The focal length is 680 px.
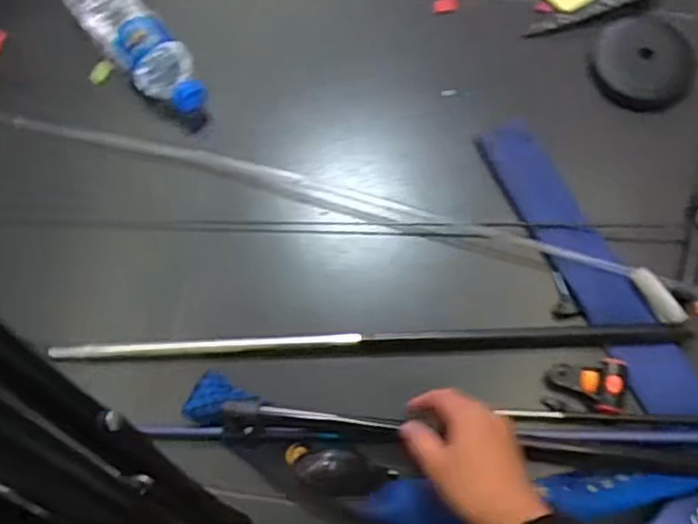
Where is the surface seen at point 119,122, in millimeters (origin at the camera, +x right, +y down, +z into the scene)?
(-255, -153, 765)

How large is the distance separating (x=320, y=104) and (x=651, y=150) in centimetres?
36.5

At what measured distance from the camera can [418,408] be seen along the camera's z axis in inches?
22.27

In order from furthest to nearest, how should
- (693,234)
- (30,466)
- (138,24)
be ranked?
(138,24) → (693,234) → (30,466)

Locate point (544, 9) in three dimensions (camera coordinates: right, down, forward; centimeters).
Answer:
(21.7, -27.9, 76.9)

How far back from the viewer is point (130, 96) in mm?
776

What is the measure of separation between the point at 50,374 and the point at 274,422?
0.413 m

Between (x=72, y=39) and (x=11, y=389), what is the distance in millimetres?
740

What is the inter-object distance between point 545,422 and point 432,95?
0.378 meters

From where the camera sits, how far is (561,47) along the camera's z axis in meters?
0.759

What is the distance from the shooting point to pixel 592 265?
669 mm

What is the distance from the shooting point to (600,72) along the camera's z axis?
749 mm

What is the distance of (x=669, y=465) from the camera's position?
0.605 metres

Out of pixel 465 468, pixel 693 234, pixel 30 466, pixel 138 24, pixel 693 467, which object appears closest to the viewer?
pixel 30 466

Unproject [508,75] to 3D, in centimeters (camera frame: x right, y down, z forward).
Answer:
(17.7, -20.6, 76.5)

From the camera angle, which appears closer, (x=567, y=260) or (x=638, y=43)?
(x=567, y=260)

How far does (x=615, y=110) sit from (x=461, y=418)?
41.4 cm

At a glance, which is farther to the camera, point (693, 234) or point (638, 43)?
point (638, 43)

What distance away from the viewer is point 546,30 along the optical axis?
76.3 centimetres

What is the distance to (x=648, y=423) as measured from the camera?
0.622 m

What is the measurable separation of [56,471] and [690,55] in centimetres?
74.8

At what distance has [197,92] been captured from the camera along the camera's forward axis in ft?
2.441
